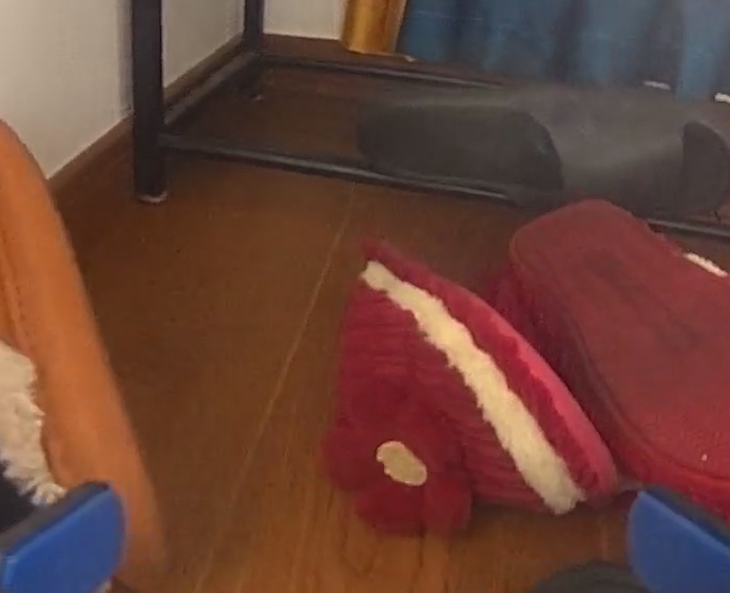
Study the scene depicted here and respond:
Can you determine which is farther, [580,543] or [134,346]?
[134,346]

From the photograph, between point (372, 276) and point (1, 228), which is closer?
point (1, 228)

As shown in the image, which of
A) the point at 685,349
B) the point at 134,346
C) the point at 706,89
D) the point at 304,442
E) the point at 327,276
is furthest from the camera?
the point at 706,89

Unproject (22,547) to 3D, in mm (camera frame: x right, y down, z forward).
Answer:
(-46, 34, 95)

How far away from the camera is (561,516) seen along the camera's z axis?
15.93 inches

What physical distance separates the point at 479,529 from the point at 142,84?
1.483ft

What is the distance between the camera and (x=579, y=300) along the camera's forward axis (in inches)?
16.48

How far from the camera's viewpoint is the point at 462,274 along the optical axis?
61.6 centimetres

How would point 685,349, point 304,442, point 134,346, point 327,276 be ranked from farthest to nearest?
point 327,276, point 134,346, point 304,442, point 685,349

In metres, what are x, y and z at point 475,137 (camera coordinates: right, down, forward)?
(0.080, -0.116, 0.564)

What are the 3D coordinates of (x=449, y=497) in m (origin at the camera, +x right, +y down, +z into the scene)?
(0.040, 0.095, 0.362)

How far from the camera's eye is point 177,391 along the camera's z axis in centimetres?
46.8

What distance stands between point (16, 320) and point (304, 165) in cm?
36.8

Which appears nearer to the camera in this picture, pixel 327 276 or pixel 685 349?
pixel 685 349

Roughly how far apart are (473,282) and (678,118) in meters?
0.201

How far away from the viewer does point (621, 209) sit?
1.752 ft

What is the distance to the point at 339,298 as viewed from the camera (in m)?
0.575

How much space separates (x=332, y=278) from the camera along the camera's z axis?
599mm

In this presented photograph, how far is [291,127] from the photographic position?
0.826 m

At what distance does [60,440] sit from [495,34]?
0.710 m

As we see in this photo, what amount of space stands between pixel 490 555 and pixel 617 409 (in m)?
0.097

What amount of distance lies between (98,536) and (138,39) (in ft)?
1.873

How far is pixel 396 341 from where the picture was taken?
1.269 ft
